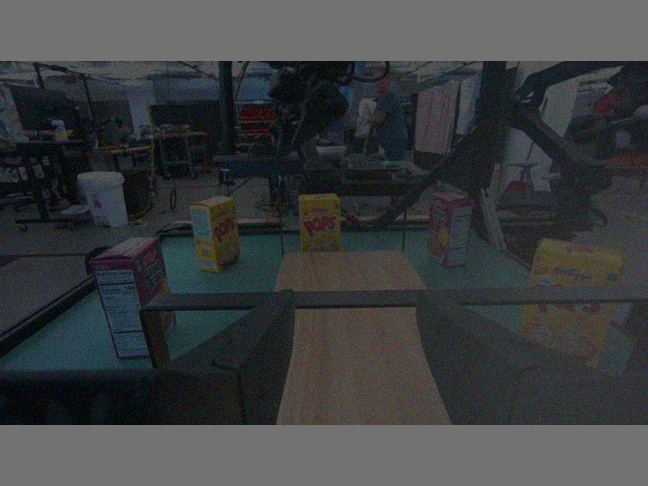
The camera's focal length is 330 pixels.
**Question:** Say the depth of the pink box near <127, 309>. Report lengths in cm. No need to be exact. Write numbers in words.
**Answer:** thirty-five centimetres

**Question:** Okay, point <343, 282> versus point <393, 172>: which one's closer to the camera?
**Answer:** point <343, 282>

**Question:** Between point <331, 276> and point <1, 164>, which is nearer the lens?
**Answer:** point <331, 276>

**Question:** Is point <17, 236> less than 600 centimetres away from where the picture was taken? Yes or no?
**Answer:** yes

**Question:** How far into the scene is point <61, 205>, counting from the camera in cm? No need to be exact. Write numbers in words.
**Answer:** three hundred seventy-two centimetres

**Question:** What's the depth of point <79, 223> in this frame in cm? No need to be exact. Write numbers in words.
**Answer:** three hundred eighty-two centimetres

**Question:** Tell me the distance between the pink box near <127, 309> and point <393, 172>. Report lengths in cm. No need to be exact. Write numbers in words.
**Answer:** one hundred seven centimetres

